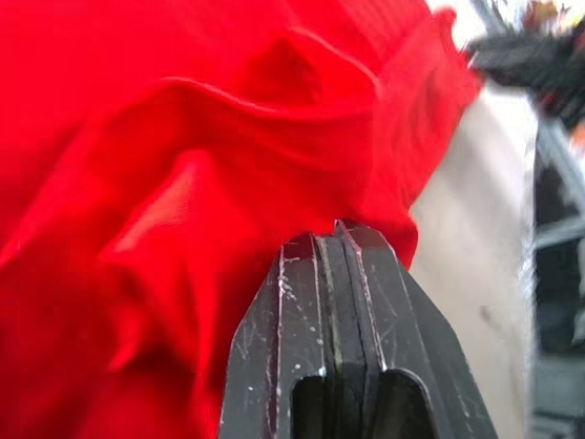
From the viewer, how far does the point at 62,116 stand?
0.080m

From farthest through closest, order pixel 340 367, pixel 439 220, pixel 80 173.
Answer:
pixel 439 220 > pixel 80 173 > pixel 340 367

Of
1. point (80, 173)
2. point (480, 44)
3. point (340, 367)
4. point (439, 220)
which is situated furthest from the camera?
point (480, 44)

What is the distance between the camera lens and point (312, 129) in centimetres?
9.3

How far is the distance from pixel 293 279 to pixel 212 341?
0.019 meters

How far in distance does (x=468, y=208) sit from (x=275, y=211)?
181mm

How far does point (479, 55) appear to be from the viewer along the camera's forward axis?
27.6 centimetres

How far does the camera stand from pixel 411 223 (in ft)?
0.370

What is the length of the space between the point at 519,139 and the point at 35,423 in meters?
0.536

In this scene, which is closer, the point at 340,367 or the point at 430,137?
the point at 340,367

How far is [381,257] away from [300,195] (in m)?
0.031

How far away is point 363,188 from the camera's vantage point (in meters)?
0.099

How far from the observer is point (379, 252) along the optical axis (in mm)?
73

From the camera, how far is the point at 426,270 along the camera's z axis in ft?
0.575

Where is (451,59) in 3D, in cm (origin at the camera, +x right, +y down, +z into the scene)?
(10.1, -10.2, 26.2)

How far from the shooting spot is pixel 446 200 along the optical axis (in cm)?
22.2

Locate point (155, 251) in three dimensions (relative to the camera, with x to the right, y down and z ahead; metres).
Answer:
(-0.024, 0.006, 0.073)

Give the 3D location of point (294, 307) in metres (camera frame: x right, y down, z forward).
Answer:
(0.000, 0.013, 0.063)

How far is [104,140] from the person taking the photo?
0.079 m

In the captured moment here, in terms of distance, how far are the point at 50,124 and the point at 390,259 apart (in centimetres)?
6.9

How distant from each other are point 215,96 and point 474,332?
15.6cm

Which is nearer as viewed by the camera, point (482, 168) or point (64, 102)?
point (64, 102)

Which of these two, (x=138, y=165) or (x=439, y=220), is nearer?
(x=138, y=165)
